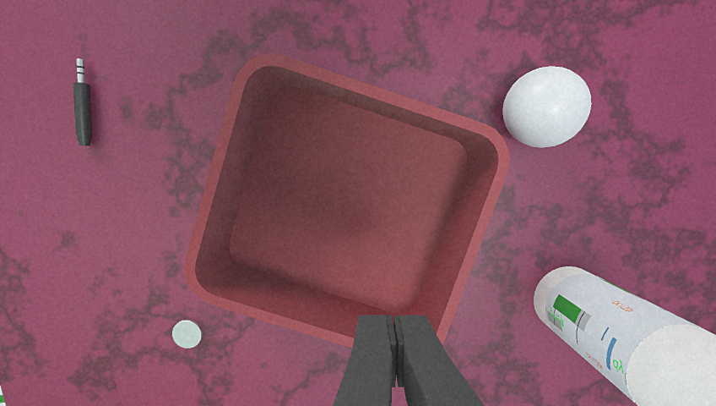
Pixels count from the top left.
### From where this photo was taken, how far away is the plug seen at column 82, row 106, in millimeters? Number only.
211

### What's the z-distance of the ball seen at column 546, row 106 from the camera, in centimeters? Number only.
18

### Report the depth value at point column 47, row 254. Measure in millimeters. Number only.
229

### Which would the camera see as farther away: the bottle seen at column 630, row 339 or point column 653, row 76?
point column 653, row 76

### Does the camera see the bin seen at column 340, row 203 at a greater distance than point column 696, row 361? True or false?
true

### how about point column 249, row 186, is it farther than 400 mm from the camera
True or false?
false

